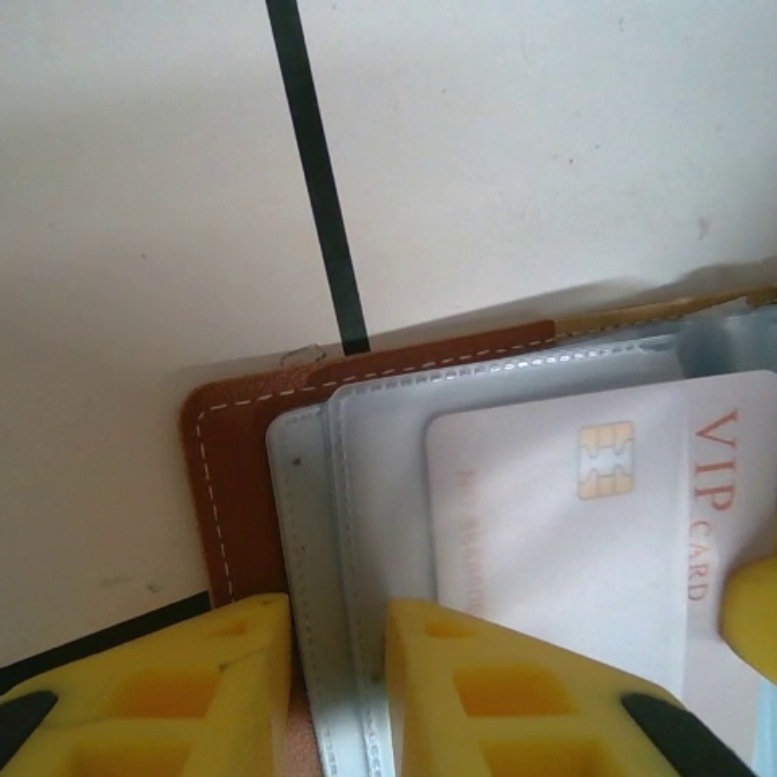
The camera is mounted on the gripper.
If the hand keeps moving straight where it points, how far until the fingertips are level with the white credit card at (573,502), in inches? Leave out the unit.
0.3
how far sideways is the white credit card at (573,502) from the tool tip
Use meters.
right 0.035
